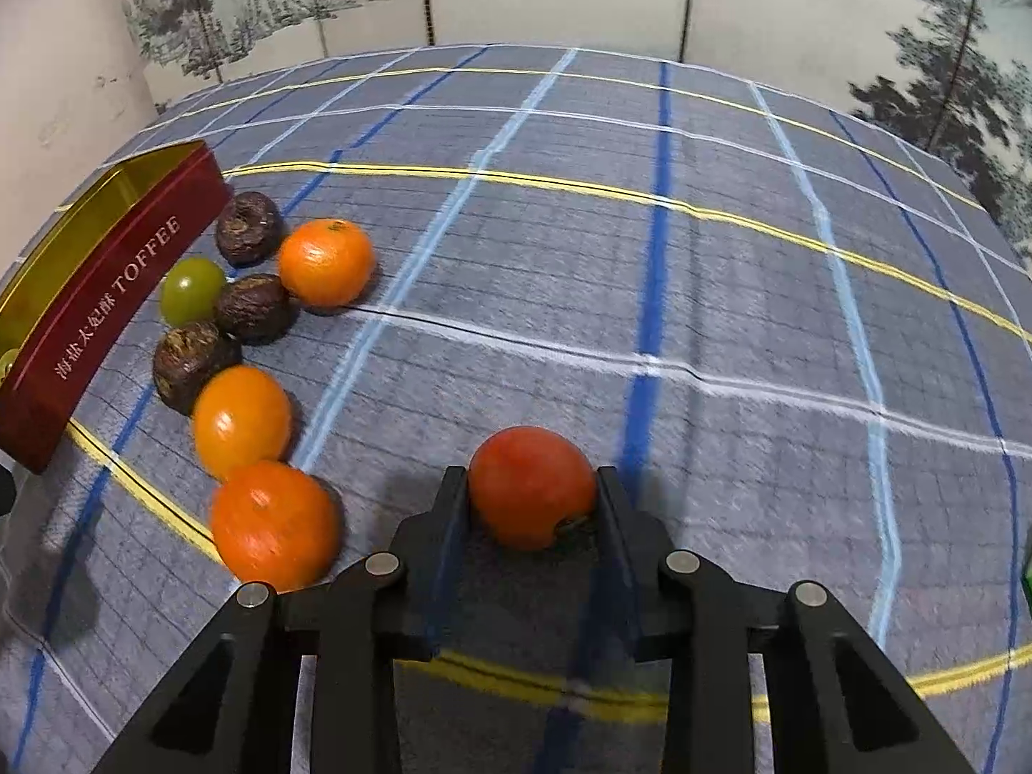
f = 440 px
Operator: In this picture, how far from the camera is the red tomato (cm)? Round it.
Robot: 10 cm
Operator: Measure the width of the red tomato from the image. Report lengths in cm. Round it.
Robot: 3 cm
